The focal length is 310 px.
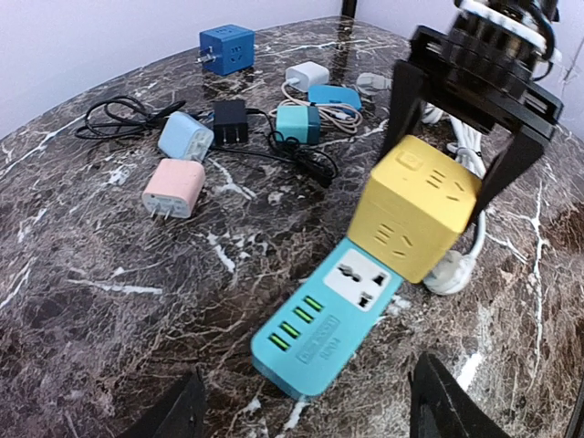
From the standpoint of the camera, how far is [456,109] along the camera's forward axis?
18.4cm

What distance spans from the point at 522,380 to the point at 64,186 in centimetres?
45.0

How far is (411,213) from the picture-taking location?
157 millimetres

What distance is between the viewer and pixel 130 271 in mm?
216

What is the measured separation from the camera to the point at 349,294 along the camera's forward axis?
0.18 meters

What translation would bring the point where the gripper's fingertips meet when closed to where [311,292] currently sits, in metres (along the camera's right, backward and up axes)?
(0.014, -0.090, 0.011)

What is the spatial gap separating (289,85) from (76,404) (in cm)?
42.3

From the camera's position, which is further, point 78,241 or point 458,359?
point 78,241

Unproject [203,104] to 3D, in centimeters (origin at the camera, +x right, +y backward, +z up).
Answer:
(-10.1, -36.4, 14.5)

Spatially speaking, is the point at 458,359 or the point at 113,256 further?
the point at 113,256

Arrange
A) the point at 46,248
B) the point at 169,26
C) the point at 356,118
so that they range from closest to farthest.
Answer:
the point at 46,248 → the point at 356,118 → the point at 169,26

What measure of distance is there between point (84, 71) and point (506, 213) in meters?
0.62

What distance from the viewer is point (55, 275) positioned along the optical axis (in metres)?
0.21

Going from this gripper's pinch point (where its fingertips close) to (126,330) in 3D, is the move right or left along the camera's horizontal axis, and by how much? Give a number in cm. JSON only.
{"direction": "left", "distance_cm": 11.1}

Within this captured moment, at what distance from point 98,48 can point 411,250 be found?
1.733 ft

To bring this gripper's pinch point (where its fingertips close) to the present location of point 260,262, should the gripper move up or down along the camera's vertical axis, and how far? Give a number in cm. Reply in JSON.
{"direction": "up", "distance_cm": 2.3}

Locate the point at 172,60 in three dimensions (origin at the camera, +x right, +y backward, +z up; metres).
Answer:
(-0.188, -0.455, 0.267)

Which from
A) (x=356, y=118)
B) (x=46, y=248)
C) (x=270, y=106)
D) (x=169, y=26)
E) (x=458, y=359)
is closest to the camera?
(x=458, y=359)

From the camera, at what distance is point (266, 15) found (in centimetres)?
59.7

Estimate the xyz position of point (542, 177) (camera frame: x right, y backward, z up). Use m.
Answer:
(0.359, -0.331, 0.060)

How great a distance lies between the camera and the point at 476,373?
17.8 centimetres

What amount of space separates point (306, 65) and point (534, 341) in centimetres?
41.3

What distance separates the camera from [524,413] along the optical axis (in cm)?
15.4

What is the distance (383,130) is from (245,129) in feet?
0.54

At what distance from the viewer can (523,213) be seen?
0.926 ft

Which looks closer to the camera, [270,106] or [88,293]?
[88,293]

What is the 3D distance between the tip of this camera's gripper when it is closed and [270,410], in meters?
0.10
